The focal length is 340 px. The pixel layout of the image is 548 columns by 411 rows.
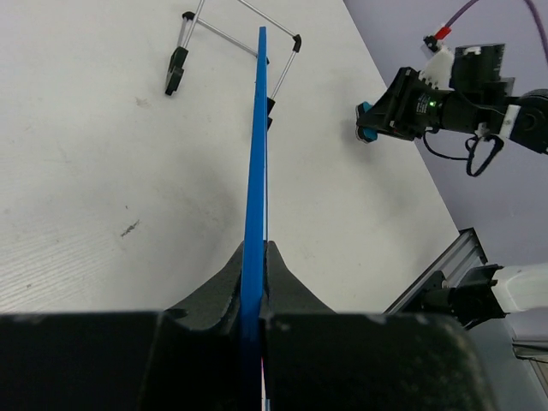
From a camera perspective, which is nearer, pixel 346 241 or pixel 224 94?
pixel 224 94

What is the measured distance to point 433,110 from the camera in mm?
502

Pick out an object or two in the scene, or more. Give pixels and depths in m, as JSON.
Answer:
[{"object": "blue strip", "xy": [254, 154], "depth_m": 0.139}]

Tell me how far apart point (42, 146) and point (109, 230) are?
0.114 meters

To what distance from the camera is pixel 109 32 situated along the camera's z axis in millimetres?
446

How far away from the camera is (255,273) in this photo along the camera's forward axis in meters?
0.098

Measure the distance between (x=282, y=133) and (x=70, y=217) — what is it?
34.7cm

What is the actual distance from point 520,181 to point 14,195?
0.908 m

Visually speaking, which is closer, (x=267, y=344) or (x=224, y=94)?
(x=267, y=344)

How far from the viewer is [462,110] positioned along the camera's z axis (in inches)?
18.32

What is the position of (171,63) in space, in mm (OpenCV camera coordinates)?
(-142, -205, 471)

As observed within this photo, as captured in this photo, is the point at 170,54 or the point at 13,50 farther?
the point at 170,54

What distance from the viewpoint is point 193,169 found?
457 millimetres

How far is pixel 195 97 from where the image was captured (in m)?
0.494

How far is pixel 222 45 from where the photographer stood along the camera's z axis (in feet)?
1.824

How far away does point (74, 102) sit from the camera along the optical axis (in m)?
0.393

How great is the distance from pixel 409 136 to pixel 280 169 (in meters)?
0.227

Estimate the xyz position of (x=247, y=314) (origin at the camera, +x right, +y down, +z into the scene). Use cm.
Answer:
(-0.6, 2.5, 8.1)
